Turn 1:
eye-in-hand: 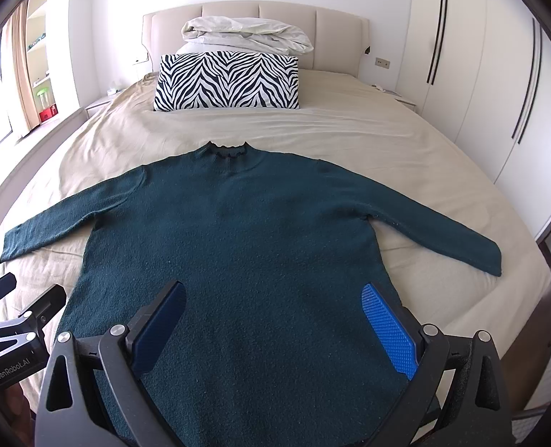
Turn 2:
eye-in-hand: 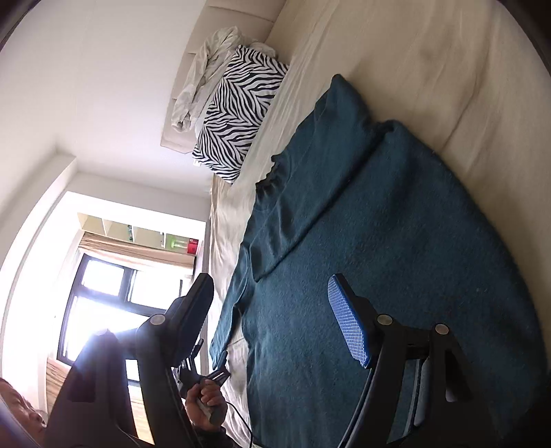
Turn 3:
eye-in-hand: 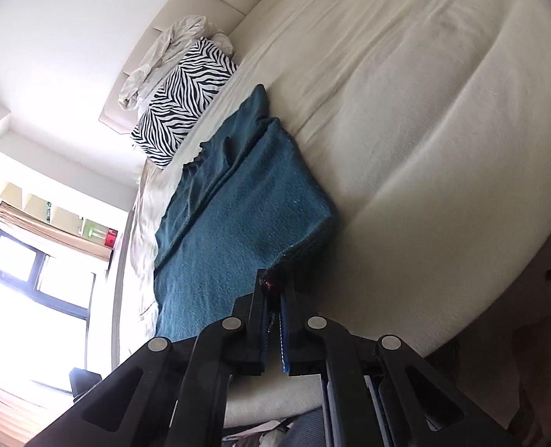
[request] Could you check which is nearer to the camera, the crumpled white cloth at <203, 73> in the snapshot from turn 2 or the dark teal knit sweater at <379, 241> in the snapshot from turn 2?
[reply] Going with the dark teal knit sweater.
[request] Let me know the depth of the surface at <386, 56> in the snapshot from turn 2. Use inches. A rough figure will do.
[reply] That's 7 inches.
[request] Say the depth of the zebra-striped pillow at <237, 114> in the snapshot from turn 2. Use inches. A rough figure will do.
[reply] 29 inches, roughly.
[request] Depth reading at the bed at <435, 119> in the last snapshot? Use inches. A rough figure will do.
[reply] Close to 6 inches.
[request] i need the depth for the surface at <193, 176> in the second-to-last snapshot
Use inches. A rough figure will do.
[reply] Its depth is about 87 inches.
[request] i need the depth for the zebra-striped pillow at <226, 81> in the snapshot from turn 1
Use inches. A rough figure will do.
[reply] The camera is 27 inches from the zebra-striped pillow at <226, 81> in the snapshot from turn 1.
